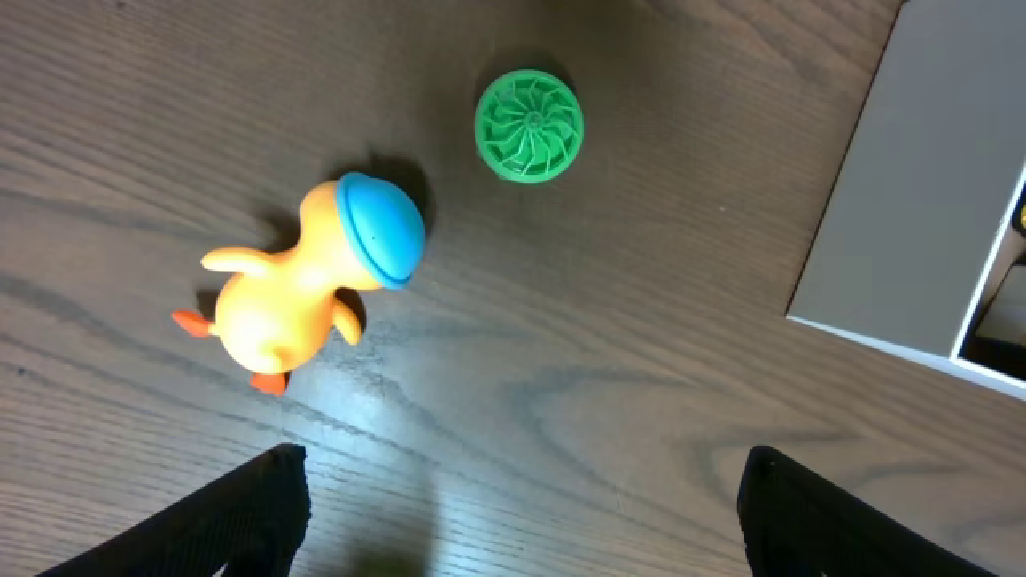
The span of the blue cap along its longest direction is 2.0 inches.
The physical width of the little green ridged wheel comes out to 2.0 inches.
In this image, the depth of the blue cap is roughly 8.5 inches.
